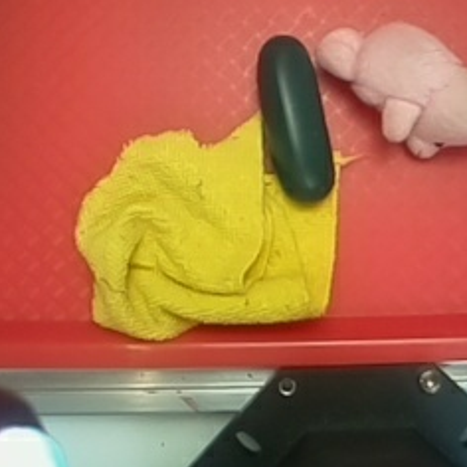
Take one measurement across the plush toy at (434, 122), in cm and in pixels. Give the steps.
Real span ≈ 4.1 cm
Edge pixels: (416, 156), (465, 68)
Apparent span = √((465 - 416)² + (156 - 68)²) = 101 px
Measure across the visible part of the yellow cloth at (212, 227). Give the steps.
Real span ≈ 11.0 cm
Edge pixels: (77, 247), (335, 209)
Apparent span = √((335 - 77)² + (247 - 209)²) = 261 px
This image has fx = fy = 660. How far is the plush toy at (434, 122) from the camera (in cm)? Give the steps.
Depth = focal length · real span / apparent span = 660 · 4.1 / 101 = 26.8 cm
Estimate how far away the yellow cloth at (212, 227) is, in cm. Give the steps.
Depth = focal length · real span / apparent span = 660 · 11.0 / 261 = 27.8 cm
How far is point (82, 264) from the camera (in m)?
0.284
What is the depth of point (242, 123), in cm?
28.8
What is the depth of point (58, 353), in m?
0.271
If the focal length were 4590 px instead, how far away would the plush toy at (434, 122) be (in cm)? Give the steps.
Depth = focal length · real span / apparent span = 4590 · 4.1 / 101 = 186.3 cm
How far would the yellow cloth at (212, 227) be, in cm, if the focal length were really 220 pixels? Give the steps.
Depth = focal length · real span / apparent span = 220 · 11.0 / 261 = 9.3 cm
